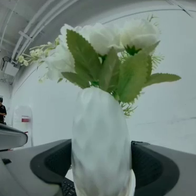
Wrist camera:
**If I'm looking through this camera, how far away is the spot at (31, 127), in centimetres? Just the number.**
119.1

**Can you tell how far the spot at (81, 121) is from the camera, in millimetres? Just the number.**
71

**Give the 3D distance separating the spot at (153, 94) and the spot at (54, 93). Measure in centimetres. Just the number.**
104.1

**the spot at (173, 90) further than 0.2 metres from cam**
yep

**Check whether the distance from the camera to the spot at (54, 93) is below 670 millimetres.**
nope

